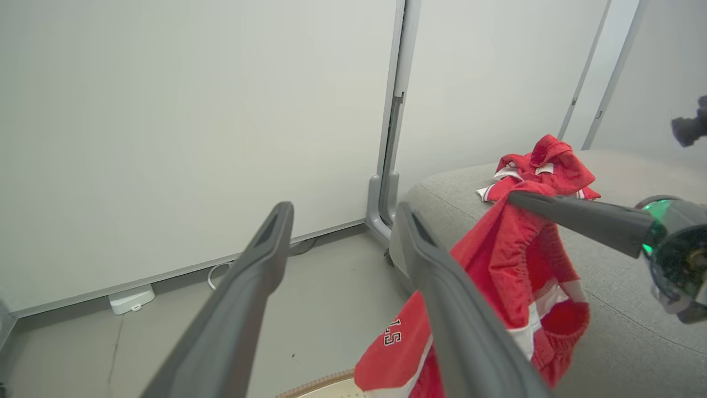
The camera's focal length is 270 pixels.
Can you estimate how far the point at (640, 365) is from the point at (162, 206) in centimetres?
83.6
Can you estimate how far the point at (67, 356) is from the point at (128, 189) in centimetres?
38.2
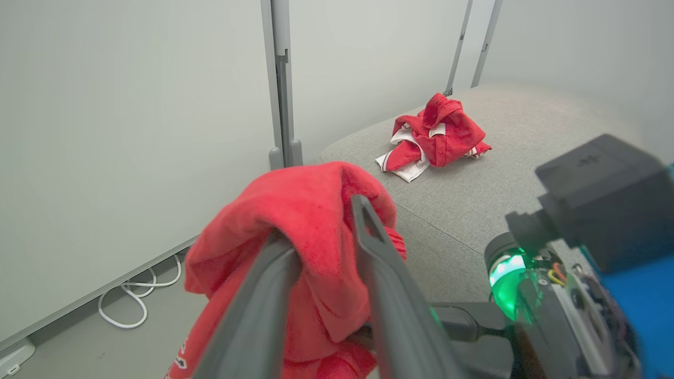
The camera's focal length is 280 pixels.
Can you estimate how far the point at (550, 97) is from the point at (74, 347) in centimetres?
143.6
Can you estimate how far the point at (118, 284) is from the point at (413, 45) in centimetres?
121.4
